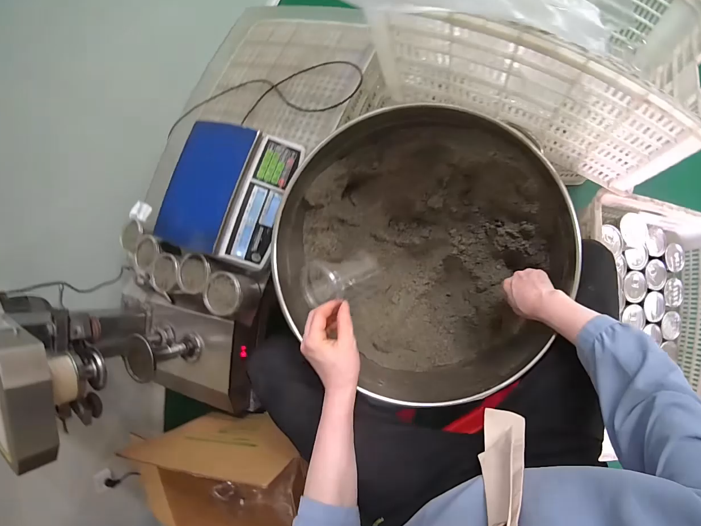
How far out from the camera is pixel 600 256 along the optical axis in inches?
19.60

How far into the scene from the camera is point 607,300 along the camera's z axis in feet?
1.517

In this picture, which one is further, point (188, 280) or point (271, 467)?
point (188, 280)

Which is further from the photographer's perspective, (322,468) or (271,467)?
(271,467)

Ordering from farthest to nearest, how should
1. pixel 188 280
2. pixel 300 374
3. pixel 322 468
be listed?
1. pixel 188 280
2. pixel 300 374
3. pixel 322 468

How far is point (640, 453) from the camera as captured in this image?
0.230 meters

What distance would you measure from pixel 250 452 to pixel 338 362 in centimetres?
31.6

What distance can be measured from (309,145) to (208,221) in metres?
0.283

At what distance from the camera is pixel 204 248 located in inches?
25.89

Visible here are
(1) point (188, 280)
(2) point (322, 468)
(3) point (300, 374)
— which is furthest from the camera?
(1) point (188, 280)

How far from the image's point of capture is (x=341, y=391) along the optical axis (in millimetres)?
461

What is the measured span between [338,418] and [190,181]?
0.567 meters

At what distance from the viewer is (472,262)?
2.363ft

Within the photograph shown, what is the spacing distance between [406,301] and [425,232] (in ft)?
0.571

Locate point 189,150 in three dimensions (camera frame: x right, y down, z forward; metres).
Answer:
(-0.363, -0.260, 0.705)

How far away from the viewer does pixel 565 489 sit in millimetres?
235

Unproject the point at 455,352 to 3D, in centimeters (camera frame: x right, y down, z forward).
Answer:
(25.6, 21.6, 81.4)

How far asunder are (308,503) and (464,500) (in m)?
0.216

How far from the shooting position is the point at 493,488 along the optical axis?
12.50 inches

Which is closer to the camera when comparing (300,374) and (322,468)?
(322,468)

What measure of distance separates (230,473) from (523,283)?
1.978 ft

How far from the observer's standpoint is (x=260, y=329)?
2.867ft

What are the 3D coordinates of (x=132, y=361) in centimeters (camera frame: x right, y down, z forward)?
(-46.4, 18.7, 61.4)
